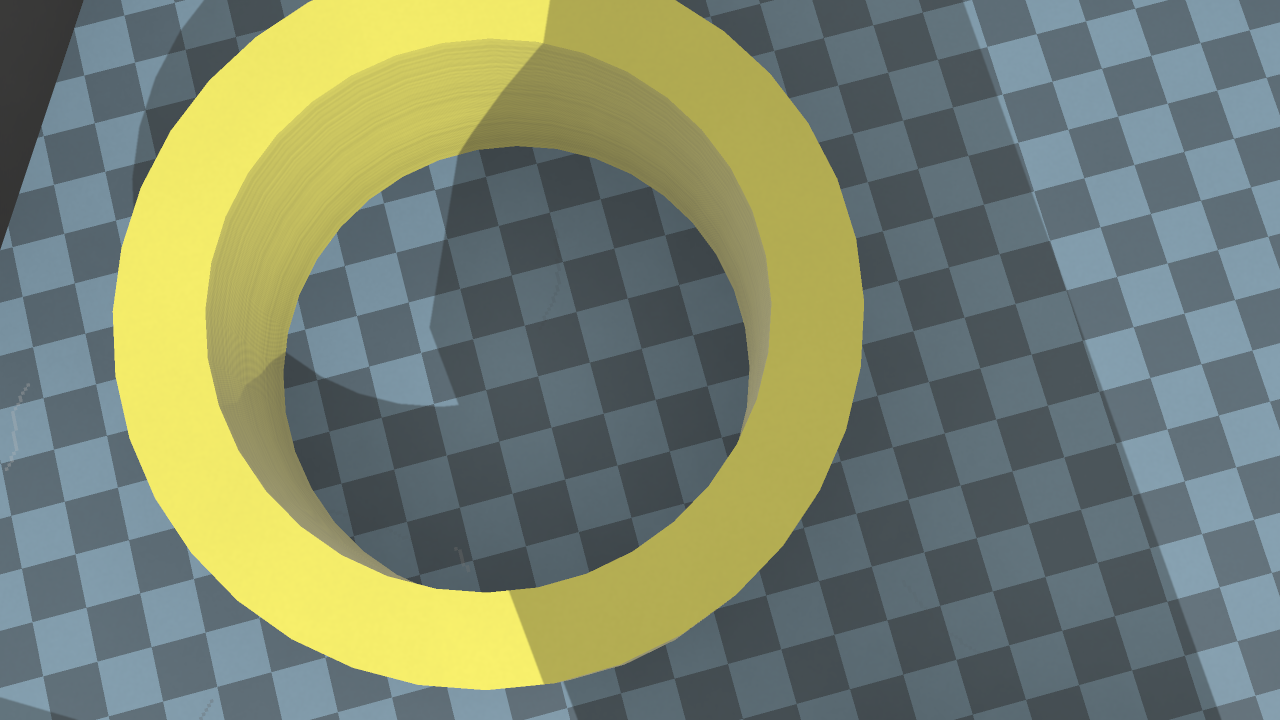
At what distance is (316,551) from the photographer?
0.21 m

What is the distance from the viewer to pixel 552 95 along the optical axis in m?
0.25

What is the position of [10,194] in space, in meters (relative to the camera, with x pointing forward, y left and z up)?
(0.269, 0.103, 0.027)

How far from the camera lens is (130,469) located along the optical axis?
26.5 cm

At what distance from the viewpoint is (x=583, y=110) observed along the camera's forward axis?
0.823 ft

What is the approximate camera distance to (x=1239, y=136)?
27.4 cm

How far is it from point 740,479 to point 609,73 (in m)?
0.06

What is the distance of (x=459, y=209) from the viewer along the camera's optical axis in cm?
27.2

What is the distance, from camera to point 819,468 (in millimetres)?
216

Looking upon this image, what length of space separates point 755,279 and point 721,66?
0.03 meters

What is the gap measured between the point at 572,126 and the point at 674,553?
0.08 m

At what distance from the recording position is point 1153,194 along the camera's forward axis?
0.27 meters

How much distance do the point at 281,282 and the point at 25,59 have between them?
5.6 cm

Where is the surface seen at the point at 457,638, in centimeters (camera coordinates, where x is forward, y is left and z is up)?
(21.2, 2.4, -3.6)

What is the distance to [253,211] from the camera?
0.761ft

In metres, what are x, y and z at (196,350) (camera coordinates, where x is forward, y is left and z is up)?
(0.219, 0.059, 0.001)

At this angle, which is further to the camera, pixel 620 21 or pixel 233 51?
pixel 233 51

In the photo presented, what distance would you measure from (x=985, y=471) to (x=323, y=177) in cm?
11.4

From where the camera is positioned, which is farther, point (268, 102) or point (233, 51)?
point (233, 51)
